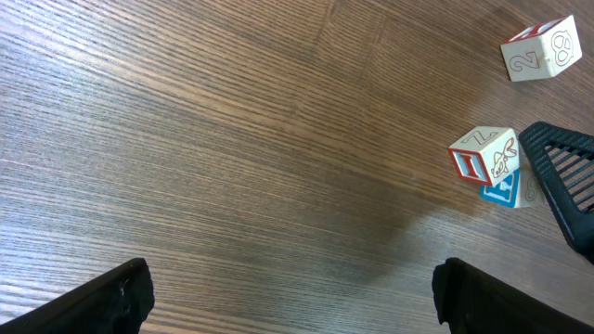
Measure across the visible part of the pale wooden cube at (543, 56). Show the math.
Physical span ≈ 3.7 cm
Edges: (535, 26), (549, 77)
Span in pixels = √((549 - 535)² + (77 - 26)²) = 53 px
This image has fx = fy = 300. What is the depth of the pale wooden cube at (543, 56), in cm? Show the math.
Distance = focal length × physical span / span in pixels = 300 × 3.7 / 53 = 20.9 cm
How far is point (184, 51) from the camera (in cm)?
16.5
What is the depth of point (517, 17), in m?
0.221
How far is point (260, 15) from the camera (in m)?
0.173
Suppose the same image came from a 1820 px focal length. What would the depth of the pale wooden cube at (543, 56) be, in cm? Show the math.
Distance = focal length × physical span / span in pixels = 1820 × 3.7 / 53 = 127.1 cm
